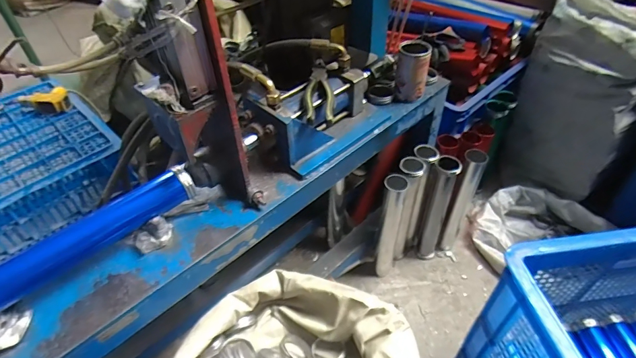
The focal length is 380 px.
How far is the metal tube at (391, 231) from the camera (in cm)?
101.1
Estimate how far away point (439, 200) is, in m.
1.022
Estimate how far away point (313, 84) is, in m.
0.691
